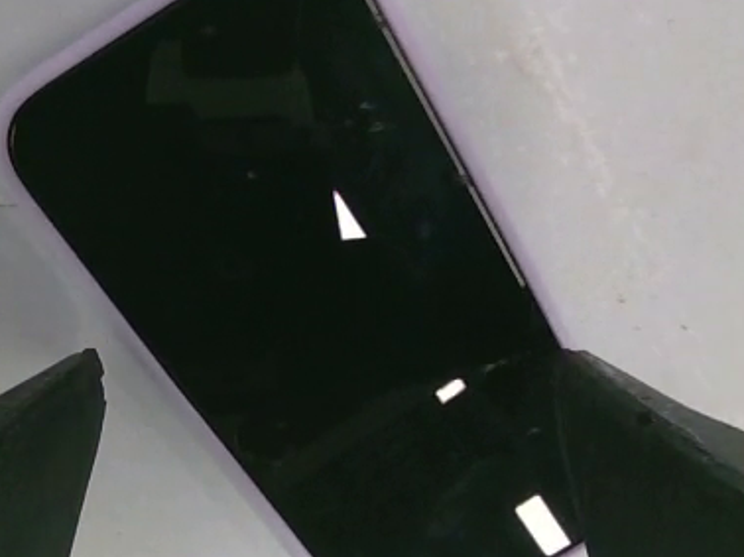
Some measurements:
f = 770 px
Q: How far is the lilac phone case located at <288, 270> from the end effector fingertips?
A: 2.0 centimetres
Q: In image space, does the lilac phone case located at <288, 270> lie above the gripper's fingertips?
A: yes
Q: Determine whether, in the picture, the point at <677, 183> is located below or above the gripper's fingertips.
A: above
